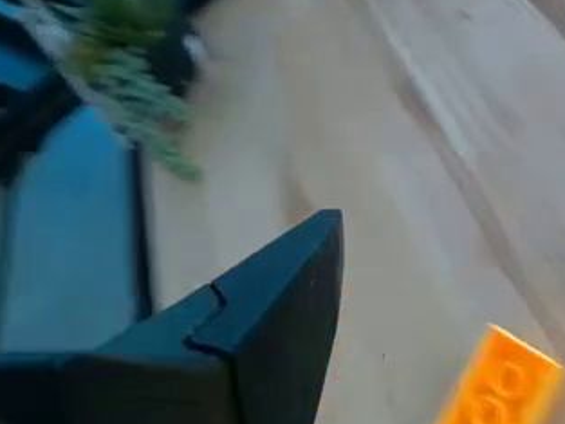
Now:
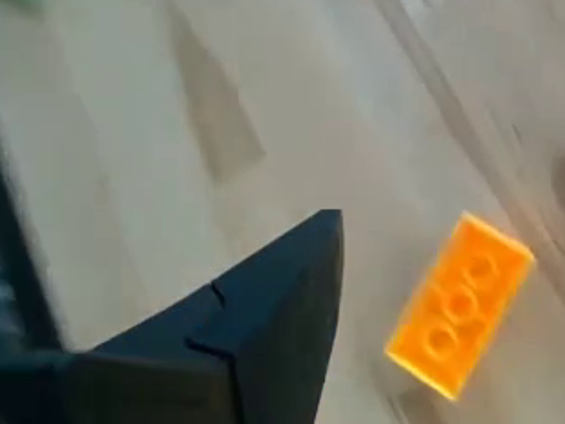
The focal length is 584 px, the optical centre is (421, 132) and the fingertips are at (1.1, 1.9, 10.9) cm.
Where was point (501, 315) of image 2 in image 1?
out of view
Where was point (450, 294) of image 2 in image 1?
[480, 405]
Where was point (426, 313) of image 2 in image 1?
[458, 423]
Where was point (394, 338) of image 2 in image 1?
out of view
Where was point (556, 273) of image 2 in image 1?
out of view
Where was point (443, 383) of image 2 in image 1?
out of view
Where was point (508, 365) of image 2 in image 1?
out of view
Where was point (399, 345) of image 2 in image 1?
out of view
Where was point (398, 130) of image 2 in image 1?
[445, 254]
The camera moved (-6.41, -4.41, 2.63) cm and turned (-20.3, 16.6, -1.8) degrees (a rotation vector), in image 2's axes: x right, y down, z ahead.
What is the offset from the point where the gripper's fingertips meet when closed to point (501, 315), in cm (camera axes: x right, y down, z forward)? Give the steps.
In image 1: out of view, so can't triangulate
Estimated depth ~ 24.8 cm
Right of the camera = (x - centre x) * depth / focal length = (501 - 421) * 24.8 / 584 = 3.4 cm
Down from the camera = (y - centre y) * depth / focal length = (315 - 132) * 24.8 / 584 = 7.8 cm
From the fingertips = (right, down, depth) - fingertips = (3.4, 7.8, 24.8) - (1.1, 1.9, 10.9) = (2.3, 5.9, 13.9) cm
Between the fingers? no
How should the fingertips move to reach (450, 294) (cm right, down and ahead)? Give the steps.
In image 1: (480, 405)
Lens distortion: small
Corrected for the turn = (480, 405) rotated by (20.3, -16.6, 1.8) degrees = (305, 180)
Parallax in x = 305 - 450 = -145 px
Pixels from centre = 305 - 421 = -116 px
Depth = (focal length * move right - pixels from centre * move ahead) / parallax = (584 * (-6.41) - (-116) * 2.63) / (-145) = (-3743.44 - (-305.08)) / (-145) = -3438.36 / (-145) = 23.7 cm
Right of the camera = (x - centre x) * depth / focal length = (450 - 421) * 23.7 / 584 = 1.2 cm
Down from the camera = (y - centre y) * depth / focal length = (294 - 132) * 23.7 / 584 = 6.6 cm
From the fingertips = (right, down, depth) - fingertips = (1.2, 6.6, 23.7) - (1.1, 1.9, 10.9) = (0.1, 4.7, 12.8) cm
Between the fingers? no
